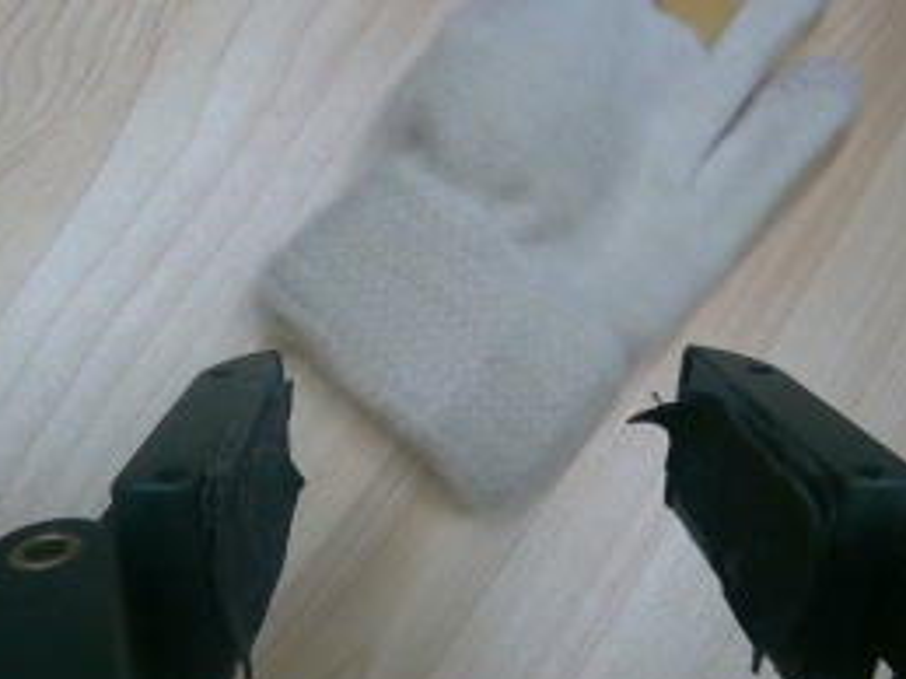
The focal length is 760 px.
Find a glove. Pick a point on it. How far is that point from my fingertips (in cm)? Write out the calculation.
Where the fingertips would meet: pixel (499, 463), depth ≈ 11.2 cm
Glove: pixel (519, 253), depth ≈ 17.1 cm
Ahead = object depth − fingertip depth = 17.1 − 11.2 = 5.9 cm
Right of the fingertips ≈ 1.0 cm
Down from the fingertips ≈ -4.4 cm
Distance = √(ahead² + right² + down²) = √(5.9² + 1.0² + (-4.4)²) = 7.4 cm
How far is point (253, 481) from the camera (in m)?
0.090
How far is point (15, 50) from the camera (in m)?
0.187
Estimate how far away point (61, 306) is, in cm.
17.2
